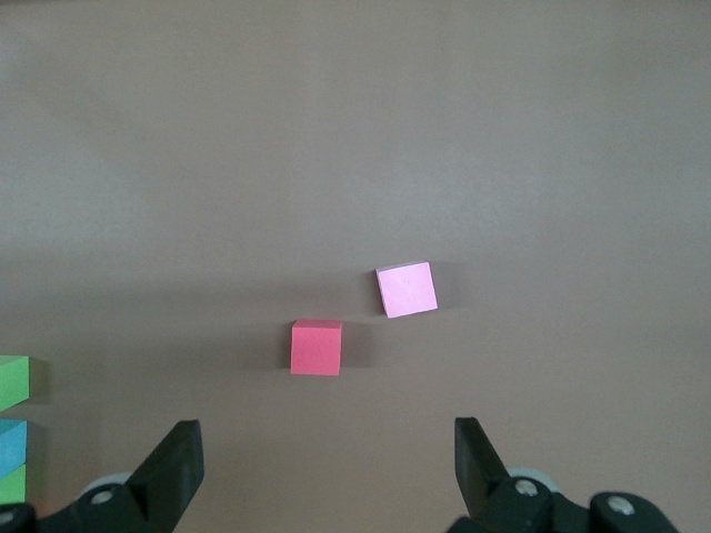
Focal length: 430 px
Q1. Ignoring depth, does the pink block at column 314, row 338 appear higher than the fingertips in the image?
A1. yes

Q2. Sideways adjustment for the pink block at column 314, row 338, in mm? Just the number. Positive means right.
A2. -39

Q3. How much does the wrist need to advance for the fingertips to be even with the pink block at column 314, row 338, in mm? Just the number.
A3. 362

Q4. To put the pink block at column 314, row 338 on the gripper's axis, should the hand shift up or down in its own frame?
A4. down

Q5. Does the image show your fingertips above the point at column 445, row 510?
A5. yes

